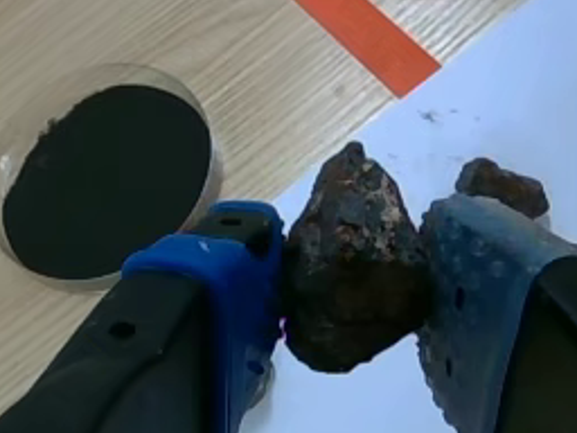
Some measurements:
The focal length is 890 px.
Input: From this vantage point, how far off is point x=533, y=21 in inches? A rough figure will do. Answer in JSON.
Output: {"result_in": 13}
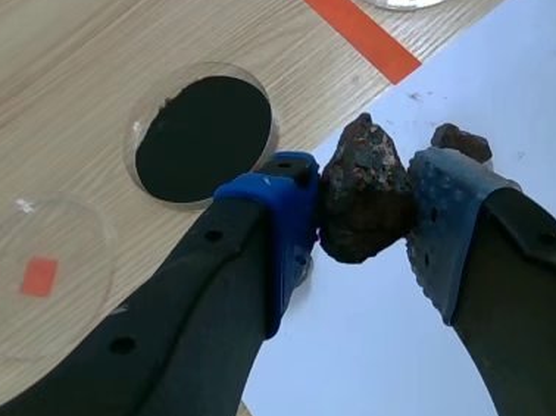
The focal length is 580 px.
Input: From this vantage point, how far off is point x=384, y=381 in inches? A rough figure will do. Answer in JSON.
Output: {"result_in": 10}
